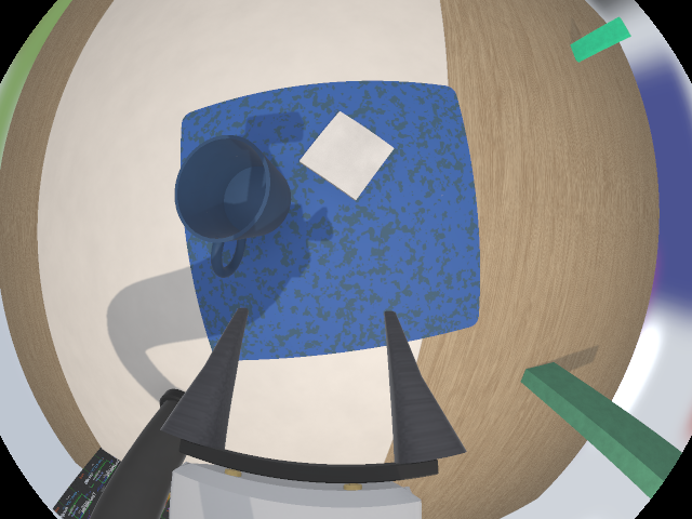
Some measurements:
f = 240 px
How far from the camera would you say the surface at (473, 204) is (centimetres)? 27.3
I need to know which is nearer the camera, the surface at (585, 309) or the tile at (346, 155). tile at (346, 155)
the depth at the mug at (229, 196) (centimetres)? 24.7
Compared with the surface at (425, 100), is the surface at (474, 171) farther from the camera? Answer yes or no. Yes.
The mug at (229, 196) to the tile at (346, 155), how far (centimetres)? 13.9
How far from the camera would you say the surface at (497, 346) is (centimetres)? 107.1
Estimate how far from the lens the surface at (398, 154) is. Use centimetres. 25.8
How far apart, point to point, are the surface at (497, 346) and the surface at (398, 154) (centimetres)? 126.2
